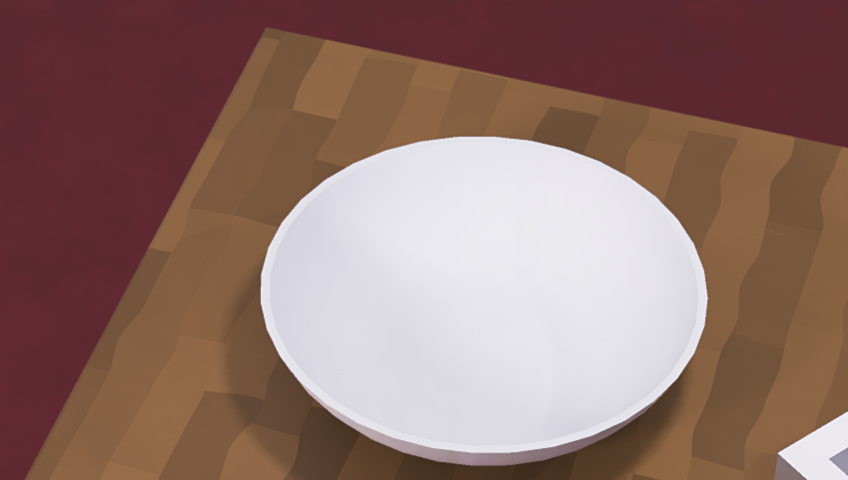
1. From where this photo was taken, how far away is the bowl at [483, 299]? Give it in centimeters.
The depth is 105.8 centimeters.
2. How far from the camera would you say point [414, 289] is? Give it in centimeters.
About 106.1 centimeters from the camera.
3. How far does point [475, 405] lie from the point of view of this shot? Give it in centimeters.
The camera is 102.1 centimeters from point [475, 405].
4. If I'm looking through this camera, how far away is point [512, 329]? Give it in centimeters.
The camera is 104.8 centimeters from point [512, 329].
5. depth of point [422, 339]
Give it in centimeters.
The depth is 104.3 centimeters.
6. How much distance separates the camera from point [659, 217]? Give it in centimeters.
Close to 104.2 centimeters.
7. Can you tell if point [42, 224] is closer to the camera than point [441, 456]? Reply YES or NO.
NO
